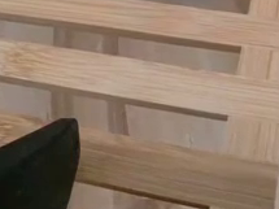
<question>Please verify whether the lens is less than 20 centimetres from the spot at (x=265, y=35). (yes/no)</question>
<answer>yes</answer>
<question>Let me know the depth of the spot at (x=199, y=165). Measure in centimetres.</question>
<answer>11.1 centimetres</answer>
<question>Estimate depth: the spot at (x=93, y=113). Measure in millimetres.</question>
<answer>329 millimetres</answer>
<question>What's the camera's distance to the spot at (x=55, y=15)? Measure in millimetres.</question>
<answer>149 millimetres</answer>
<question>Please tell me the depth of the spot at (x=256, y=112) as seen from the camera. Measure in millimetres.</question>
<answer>117 millimetres</answer>
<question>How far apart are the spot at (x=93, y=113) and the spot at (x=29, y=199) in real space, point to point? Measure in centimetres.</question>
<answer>24.5 centimetres</answer>
